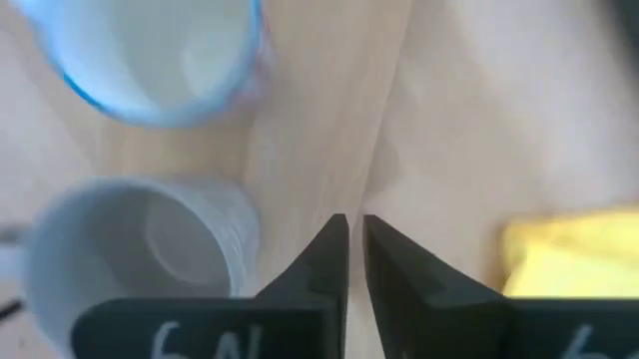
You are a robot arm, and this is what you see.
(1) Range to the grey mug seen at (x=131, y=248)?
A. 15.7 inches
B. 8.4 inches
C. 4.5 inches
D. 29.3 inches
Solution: B
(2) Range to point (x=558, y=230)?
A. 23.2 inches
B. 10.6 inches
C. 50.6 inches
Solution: B
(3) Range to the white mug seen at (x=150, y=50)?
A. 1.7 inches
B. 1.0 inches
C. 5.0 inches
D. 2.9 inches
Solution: C
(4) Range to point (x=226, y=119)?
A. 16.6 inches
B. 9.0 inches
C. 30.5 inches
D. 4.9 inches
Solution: B
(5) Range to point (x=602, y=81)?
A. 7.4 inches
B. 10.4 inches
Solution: B
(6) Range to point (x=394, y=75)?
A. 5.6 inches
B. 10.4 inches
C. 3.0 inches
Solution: B
